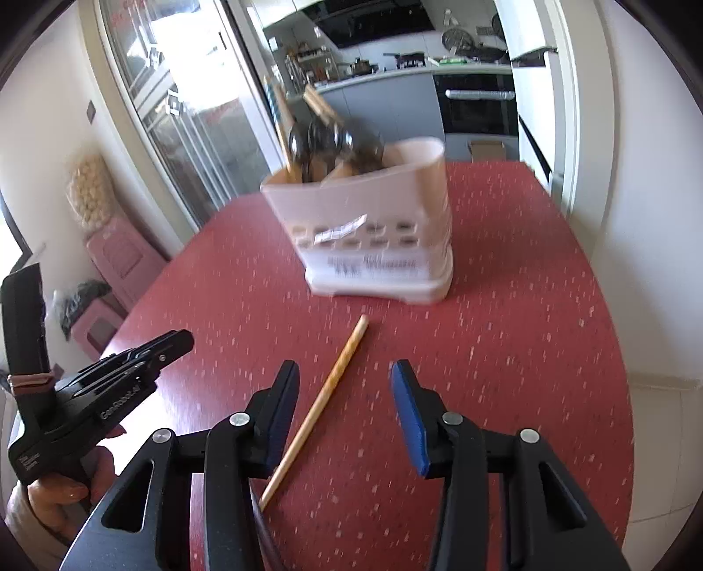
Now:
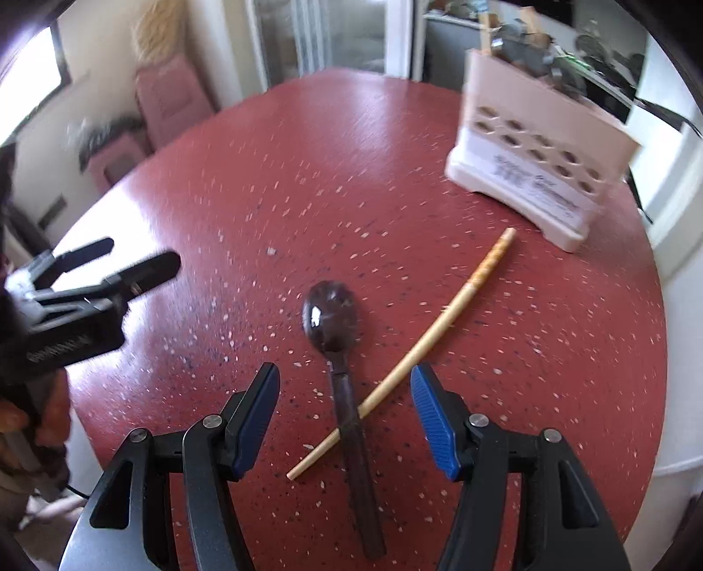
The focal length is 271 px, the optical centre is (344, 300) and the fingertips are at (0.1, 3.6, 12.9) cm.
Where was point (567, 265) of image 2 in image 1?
[438, 316]
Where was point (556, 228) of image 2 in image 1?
[408, 290]
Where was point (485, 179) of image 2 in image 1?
[334, 282]
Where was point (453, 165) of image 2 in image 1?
[310, 282]
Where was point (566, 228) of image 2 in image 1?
[418, 285]
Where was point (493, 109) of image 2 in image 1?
[300, 226]
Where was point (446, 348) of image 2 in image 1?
[312, 448]
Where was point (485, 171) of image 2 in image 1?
[330, 276]
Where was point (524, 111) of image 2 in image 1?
[319, 215]
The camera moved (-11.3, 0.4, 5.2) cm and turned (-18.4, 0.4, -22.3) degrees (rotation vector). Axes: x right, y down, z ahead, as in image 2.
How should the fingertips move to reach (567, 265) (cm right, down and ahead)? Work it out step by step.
Same point in image 1: (438, 316)
Lens distortion: too large to triangulate
Estimated depth ≈ 17.6 cm
Right of the camera ≈ 19.6 cm
Down from the camera ≈ -3.1 cm
Offset = (right, down, depth) − fingertips = (19.6, -3.1, 17.6) − (0.1, 3.6, 12.9) = (19.5, -6.7, 4.7) cm
Between the fingers? no
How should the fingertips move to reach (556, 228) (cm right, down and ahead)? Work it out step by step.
Same point in image 1: (408, 290)
Lens distortion: too large to triangulate
Estimated depth ≈ 17.3 cm
Right of the camera ≈ 18.2 cm
Down from the camera ≈ -6.2 cm
Offset = (right, down, depth) − fingertips = (18.2, -6.2, 17.3) − (0.1, 3.6, 12.9) = (18.1, -9.8, 4.4) cm
Between the fingers? no
